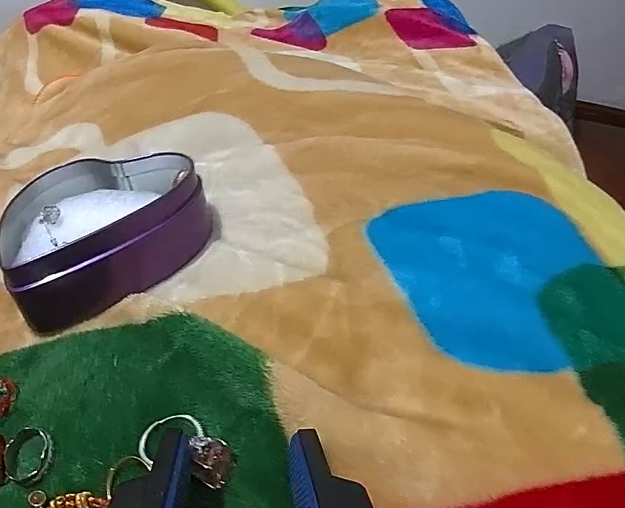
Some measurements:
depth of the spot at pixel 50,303 Approximately 15.8 cm
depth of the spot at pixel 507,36 Approximately 133.0 cm
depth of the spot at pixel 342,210 Approximately 20.9 cm
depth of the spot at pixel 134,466 Approximately 11.8 cm
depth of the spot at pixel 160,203 Approximately 17.5 cm
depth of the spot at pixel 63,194 Approximately 21.9 cm
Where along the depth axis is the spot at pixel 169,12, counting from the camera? Approximately 64.6 cm
